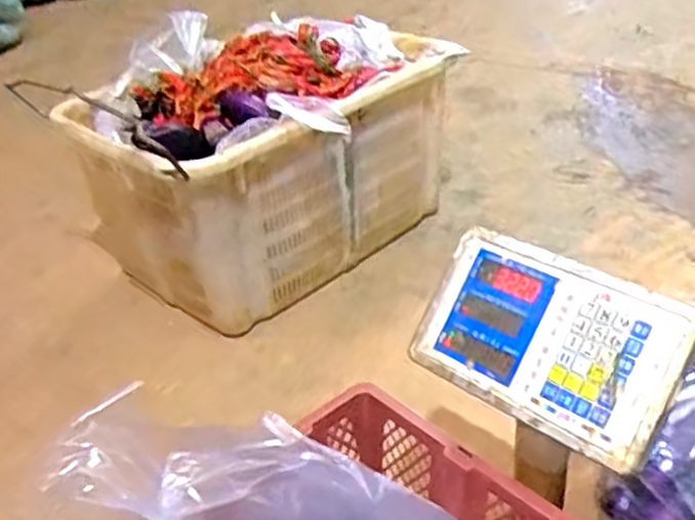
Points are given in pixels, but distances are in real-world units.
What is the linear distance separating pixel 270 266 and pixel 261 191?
0.14 m

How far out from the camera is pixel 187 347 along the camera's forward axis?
1.22 metres

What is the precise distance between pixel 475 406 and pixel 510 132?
92.5 cm

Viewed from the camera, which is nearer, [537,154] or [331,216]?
[331,216]

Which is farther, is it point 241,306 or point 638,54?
point 638,54

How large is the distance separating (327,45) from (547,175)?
1.894 ft

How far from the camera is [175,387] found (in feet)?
3.85

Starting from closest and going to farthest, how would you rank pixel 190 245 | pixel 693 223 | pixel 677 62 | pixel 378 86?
pixel 190 245 < pixel 378 86 < pixel 693 223 < pixel 677 62

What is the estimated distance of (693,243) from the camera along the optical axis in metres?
1.33

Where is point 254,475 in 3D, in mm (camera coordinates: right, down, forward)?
(-54, 126, 425)

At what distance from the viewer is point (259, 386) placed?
1.11m

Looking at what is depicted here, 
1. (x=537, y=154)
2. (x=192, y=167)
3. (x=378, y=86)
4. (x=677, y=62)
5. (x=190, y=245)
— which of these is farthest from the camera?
(x=677, y=62)

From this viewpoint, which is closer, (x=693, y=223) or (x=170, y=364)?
(x=170, y=364)

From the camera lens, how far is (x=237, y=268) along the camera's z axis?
1.15 meters

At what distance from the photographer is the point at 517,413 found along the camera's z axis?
646 millimetres

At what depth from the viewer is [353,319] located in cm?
122.7

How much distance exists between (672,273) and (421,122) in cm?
51.1

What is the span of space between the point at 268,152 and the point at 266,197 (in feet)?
0.24

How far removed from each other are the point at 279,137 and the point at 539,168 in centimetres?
73.2

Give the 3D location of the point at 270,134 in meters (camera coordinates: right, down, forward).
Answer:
(-0.116, -0.188, 1.088)

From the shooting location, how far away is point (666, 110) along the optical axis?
179.5 centimetres

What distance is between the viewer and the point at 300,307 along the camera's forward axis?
1244 mm

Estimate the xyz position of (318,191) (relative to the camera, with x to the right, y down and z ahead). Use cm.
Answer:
(-4.9, -11.3, 120.9)
